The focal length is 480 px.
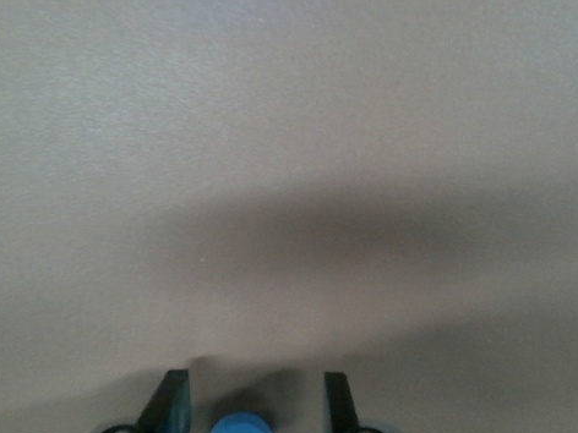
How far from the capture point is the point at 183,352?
0.170m

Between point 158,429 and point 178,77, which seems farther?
point 178,77

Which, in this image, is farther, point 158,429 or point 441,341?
point 441,341

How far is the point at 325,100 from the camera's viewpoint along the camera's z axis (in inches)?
6.39

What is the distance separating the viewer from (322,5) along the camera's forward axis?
0.521 ft

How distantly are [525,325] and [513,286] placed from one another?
1.6cm

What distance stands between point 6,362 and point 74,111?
93mm

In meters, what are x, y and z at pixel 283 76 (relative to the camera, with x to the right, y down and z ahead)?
(-0.002, -0.047, 0.161)

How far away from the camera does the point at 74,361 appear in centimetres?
16.9

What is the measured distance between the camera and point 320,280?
0.554 ft

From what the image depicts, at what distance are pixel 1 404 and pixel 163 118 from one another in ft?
0.393

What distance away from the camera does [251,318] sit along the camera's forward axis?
0.170m

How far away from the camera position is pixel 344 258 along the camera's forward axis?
0.552ft

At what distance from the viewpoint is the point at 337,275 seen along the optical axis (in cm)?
16.9

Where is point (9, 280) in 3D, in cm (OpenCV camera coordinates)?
(-9.8, 2.3, 16.5)

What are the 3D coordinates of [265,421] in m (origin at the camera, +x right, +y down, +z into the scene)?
(-0.009, 0.076, 0.174)

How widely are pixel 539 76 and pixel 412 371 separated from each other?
114 millimetres

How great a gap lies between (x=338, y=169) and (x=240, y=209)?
3.7cm

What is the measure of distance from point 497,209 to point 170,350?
0.419ft

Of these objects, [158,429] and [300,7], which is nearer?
[158,429]

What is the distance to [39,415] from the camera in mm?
171
